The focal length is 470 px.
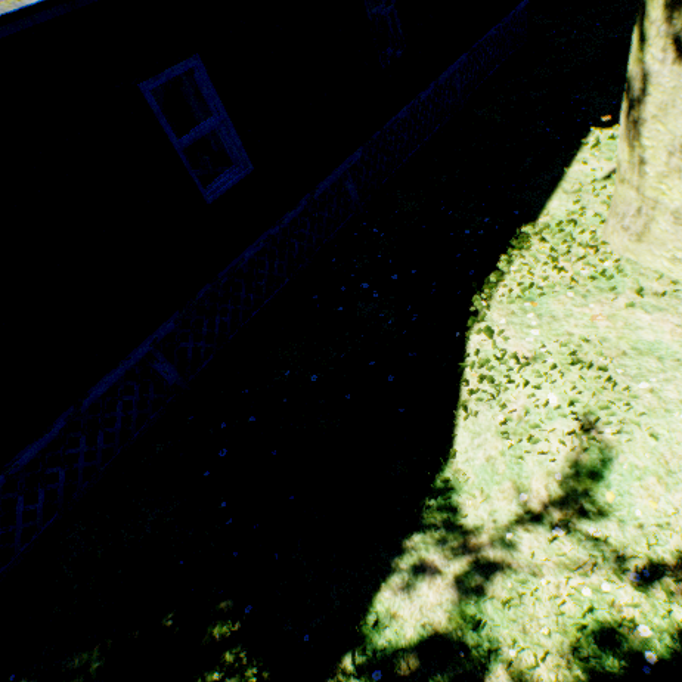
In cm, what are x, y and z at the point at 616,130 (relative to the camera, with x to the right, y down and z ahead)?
(471, -356, 777)

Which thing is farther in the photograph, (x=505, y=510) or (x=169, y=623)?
(x=169, y=623)

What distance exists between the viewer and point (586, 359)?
4.58m

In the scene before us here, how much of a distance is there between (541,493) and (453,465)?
37.0 inches

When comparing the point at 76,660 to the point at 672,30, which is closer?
the point at 672,30

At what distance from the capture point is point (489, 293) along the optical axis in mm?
5517

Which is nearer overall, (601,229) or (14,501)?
(601,229)

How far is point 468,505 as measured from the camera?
14.5 ft

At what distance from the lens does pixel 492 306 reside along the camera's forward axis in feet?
18.6

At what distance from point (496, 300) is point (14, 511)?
6326 millimetres

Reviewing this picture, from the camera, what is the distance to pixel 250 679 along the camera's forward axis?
395cm

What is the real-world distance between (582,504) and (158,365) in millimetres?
5684

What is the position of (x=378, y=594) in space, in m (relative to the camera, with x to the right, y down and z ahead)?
(0.35, 2.29, 4.12)

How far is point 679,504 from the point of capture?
351 centimetres

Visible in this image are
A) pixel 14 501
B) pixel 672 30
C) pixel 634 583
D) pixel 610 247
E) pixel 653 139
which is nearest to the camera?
pixel 634 583

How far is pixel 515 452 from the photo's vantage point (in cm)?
439

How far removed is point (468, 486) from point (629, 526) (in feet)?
4.76

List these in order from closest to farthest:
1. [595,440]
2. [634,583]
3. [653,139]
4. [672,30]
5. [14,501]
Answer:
[634,583]
[595,440]
[672,30]
[653,139]
[14,501]

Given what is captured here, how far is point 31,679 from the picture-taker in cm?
479

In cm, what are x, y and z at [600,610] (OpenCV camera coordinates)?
(202, 211, 338)

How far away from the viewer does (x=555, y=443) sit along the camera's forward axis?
13.8 ft

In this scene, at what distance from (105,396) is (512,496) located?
527 cm

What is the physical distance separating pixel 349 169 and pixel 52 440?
6.79 metres
